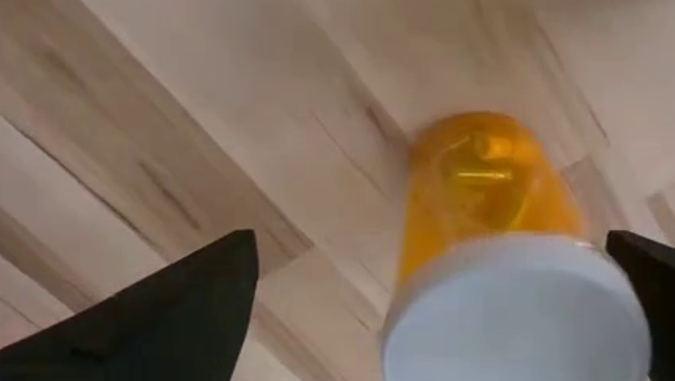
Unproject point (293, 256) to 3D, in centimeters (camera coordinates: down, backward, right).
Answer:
(2.0, -16.3, -1.3)

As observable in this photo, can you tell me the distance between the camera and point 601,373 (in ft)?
0.276

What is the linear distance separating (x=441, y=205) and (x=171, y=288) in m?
0.063

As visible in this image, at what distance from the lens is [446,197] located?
0.394ft

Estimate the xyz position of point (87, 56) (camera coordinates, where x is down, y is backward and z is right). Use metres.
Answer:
(-0.035, -0.136, -0.064)

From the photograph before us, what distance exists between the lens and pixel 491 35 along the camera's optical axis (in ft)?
0.395

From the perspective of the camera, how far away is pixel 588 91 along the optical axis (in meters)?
0.124

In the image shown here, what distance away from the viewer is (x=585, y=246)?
77mm

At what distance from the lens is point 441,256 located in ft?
0.271

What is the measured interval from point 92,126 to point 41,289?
0.069m

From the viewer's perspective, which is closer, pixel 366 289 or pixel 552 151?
pixel 552 151

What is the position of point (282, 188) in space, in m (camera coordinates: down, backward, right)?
(-0.001, -0.150, -0.015)

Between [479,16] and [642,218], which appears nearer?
[479,16]

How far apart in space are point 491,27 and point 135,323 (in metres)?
0.098

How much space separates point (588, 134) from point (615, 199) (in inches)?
0.91

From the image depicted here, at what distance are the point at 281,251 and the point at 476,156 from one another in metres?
0.069

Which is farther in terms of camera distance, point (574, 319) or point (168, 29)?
point (168, 29)

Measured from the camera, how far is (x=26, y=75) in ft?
0.464

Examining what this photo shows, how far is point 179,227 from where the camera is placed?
162mm

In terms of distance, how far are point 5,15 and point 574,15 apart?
0.459ft

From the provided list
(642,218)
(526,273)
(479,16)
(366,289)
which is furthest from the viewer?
(366,289)

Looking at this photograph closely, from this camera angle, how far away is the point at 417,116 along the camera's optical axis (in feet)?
0.439

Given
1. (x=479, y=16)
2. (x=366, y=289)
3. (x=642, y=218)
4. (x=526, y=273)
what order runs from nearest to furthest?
(x=526, y=273) < (x=479, y=16) < (x=642, y=218) < (x=366, y=289)
